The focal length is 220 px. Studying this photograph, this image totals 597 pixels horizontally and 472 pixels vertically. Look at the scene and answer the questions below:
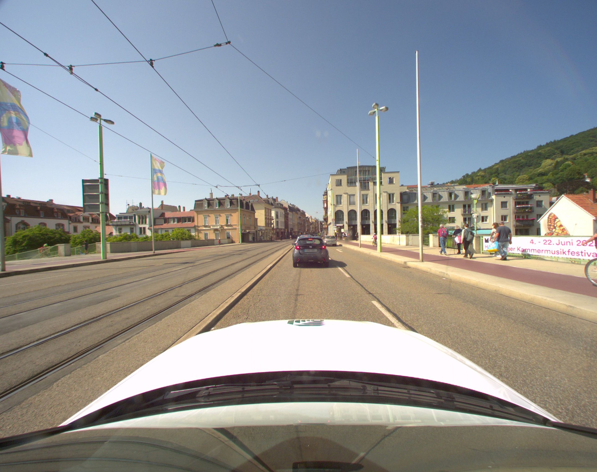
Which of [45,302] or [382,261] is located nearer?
[45,302]

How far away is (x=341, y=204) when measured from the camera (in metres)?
49.4

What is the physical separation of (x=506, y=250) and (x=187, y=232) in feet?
151

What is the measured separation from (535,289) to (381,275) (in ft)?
12.8

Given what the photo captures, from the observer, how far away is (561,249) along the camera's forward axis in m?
8.88

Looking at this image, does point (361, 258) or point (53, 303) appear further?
point (361, 258)

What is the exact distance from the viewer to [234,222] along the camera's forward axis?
172 ft

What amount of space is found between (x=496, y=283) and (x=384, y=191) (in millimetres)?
45722

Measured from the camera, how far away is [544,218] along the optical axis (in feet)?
127

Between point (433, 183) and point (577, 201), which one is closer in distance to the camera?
point (577, 201)

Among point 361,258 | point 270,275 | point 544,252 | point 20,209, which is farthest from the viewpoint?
point 20,209

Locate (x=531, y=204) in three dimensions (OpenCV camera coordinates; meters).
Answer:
(45.60, -6.00, 44.43)

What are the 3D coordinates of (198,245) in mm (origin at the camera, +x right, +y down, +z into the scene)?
(-17793, 1768, 38143)

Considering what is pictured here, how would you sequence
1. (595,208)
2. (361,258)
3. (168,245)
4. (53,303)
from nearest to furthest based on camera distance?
(53,303)
(361,258)
(168,245)
(595,208)

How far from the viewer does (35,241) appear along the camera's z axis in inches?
1725

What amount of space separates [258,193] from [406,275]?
72.3m

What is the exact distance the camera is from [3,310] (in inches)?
189

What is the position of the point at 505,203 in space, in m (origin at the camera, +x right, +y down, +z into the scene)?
(41.28, -6.28, 45.47)

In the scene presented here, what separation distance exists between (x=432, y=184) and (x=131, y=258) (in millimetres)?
70771

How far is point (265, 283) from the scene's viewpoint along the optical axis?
718cm

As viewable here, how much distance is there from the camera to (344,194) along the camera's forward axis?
4916 centimetres

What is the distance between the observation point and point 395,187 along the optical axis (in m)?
48.4

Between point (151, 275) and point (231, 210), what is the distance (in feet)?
148
